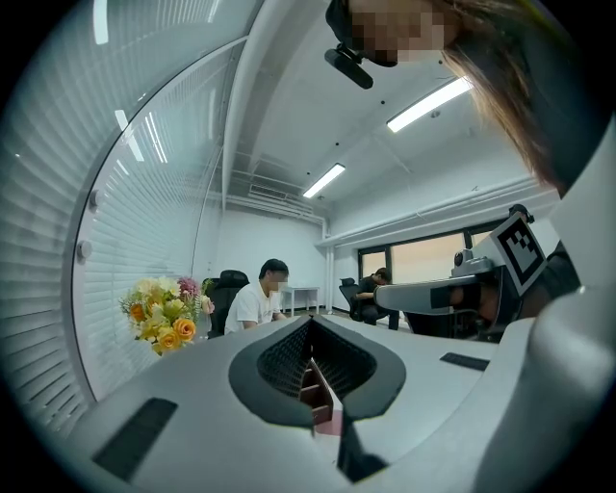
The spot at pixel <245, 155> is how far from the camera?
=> 2.47 meters.
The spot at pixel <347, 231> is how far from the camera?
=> 3.38 meters.
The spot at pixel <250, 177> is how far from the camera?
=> 3.17 meters.
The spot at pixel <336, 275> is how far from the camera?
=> 4.15 meters.
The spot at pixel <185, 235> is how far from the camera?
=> 0.79 meters.
